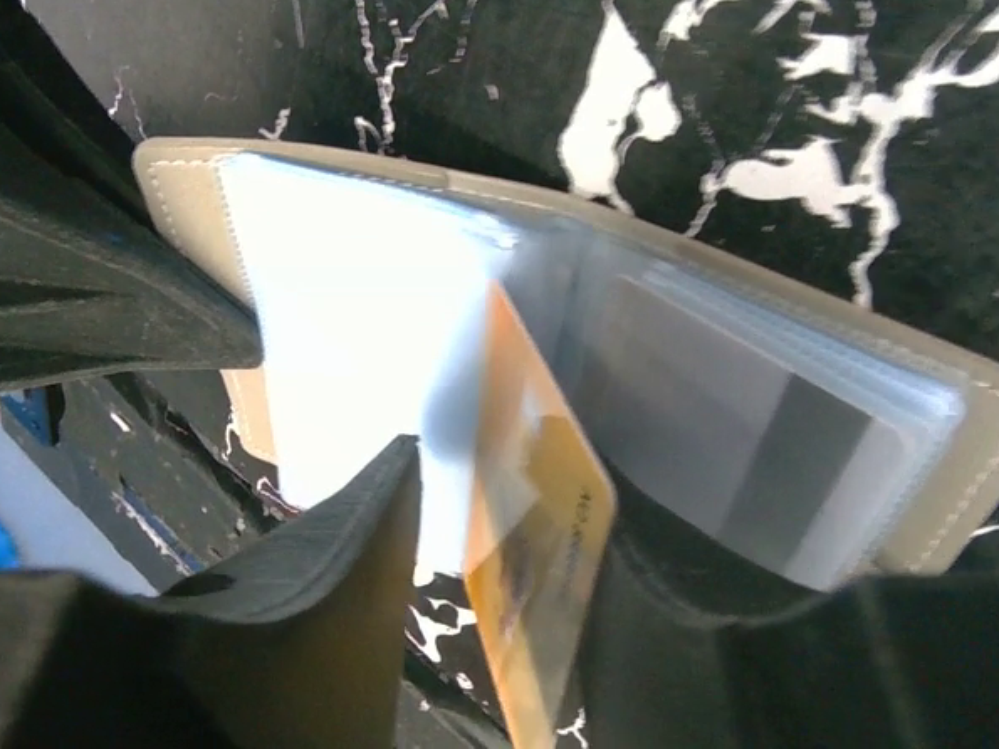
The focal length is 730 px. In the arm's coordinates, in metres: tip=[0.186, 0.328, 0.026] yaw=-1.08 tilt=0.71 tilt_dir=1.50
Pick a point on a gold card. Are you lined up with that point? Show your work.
Gold card: pixel (544, 497)
Where the gripper would land if it went straight down: (490, 446)
Offset right in the picture: about 0.025 m
Offset up in the picture: about 0.014 m (measured in the arm's xy plane; from this camera angle, the point appears below the landing spot)
Picture right, in the arm's axes = (cos(yaw), sin(yaw)) = (cos(-1.08), sin(-1.08)) = (0.471, -0.882)
Picture up, in the arm's axes = (-sin(yaw), cos(yaw)) = (0.882, 0.471)
Move = offset right * picture right + offset up * picture up = 0.025 * (0.471, -0.882) + 0.014 * (0.882, 0.471) = (0.024, -0.015) m
Target = tip + move = (0.186, 0.328) + (0.024, -0.015) = (0.210, 0.313) m
Distance to move = sqrt(0.024^2 + (-0.015)^2) = 0.028 m
Lined up (within 0.02 m)? 0.028 >= 0.02, so no
